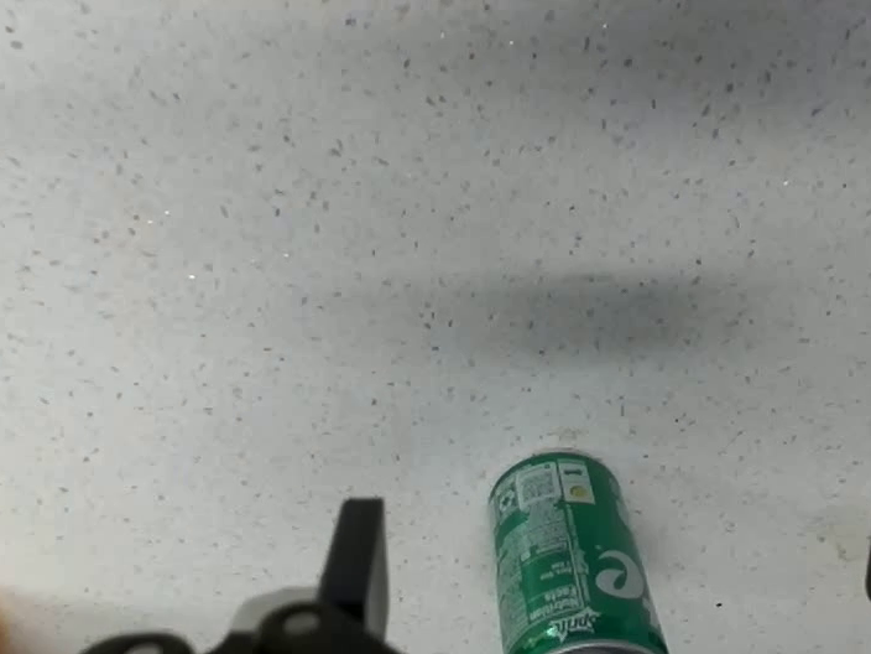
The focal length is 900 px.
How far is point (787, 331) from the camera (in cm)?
34.4
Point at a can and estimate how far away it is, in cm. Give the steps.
Position in the image: (573, 560)
Edge pixels: (497, 599), (647, 582)
Size in pixels = √((647 − 497)² + (599 − 582)²) = 151 px
Real size ≈ 5.4 cm
Depth = focal length × real size ÷ size in pixels = 900 × 5.4 ÷ 151 = 32.2 cm
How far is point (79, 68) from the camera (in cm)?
27.7
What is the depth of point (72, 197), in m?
0.301
